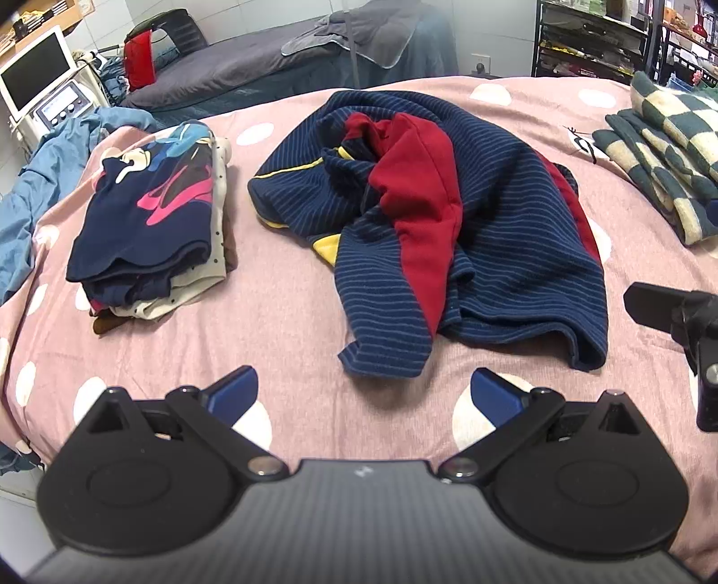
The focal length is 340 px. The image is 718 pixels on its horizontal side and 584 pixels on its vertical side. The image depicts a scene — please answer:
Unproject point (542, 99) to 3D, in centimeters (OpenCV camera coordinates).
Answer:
(29.2, -30.7, 41.4)

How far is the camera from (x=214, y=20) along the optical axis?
4.735 feet

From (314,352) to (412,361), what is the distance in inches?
3.58

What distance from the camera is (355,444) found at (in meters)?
0.218

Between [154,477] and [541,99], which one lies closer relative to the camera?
[154,477]

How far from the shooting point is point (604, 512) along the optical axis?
0.122 feet

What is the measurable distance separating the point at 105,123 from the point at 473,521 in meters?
1.207

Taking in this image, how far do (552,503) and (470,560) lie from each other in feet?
0.065

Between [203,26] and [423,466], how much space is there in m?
2.500

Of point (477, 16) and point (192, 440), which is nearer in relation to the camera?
point (192, 440)

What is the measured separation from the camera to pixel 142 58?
1.222m

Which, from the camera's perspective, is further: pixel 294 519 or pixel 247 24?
pixel 247 24

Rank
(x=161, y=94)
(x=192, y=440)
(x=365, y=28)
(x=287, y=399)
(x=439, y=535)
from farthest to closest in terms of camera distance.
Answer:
1. (x=161, y=94)
2. (x=365, y=28)
3. (x=287, y=399)
4. (x=192, y=440)
5. (x=439, y=535)

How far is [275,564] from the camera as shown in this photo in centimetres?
3.6

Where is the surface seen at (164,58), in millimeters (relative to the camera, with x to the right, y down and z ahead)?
(-1318, -1564, 1546)

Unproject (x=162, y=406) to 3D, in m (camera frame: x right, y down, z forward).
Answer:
(-0.060, 0.035, 0.083)

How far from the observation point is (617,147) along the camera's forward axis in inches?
12.57

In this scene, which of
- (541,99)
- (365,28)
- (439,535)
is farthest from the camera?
(365,28)

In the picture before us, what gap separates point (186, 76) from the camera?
52.70 inches

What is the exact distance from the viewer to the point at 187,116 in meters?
1.232

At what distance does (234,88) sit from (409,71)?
673mm

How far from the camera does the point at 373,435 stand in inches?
8.69

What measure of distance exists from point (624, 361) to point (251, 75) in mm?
1360
